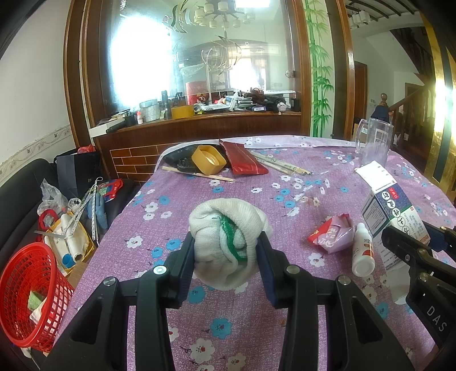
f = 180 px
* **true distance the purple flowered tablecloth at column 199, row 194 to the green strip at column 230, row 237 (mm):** 234
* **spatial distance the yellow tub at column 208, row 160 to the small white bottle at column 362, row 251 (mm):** 349
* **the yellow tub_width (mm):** 72
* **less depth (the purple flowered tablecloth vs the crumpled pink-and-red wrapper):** crumpled pink-and-red wrapper
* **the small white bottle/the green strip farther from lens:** small white bottle
